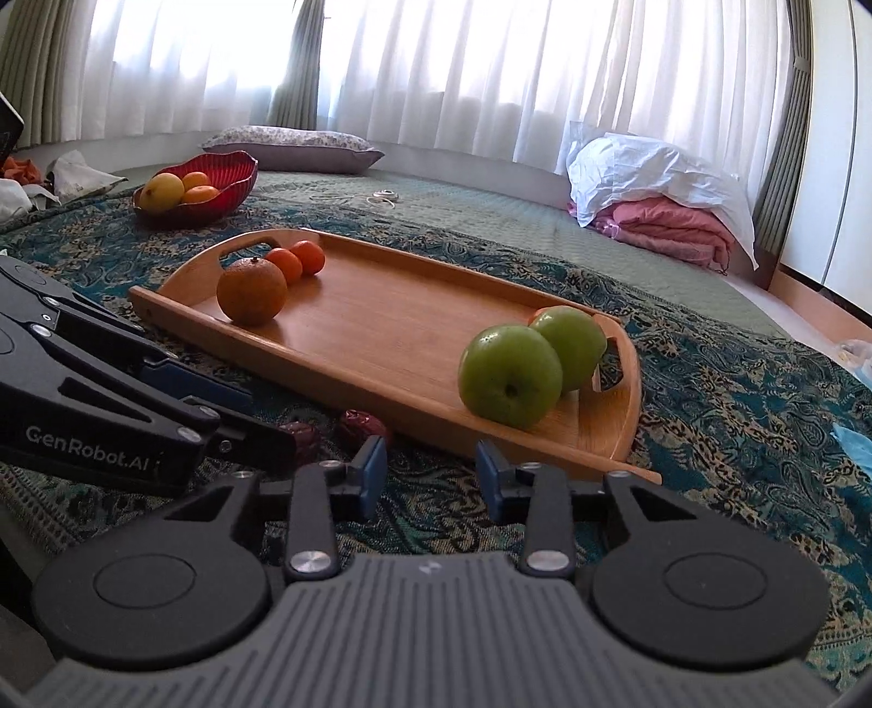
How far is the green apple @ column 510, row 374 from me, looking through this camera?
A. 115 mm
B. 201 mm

B.

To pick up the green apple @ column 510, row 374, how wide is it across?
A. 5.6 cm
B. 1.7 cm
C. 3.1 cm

A.

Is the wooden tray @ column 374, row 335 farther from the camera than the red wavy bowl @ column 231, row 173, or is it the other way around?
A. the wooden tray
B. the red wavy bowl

B.

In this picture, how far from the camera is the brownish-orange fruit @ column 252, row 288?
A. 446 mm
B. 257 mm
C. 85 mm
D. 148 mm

B.

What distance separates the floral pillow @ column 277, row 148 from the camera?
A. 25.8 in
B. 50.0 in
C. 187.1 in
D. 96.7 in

B.

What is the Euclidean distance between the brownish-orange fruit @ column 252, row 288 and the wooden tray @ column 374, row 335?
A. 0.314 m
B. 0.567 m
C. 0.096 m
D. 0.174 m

C.

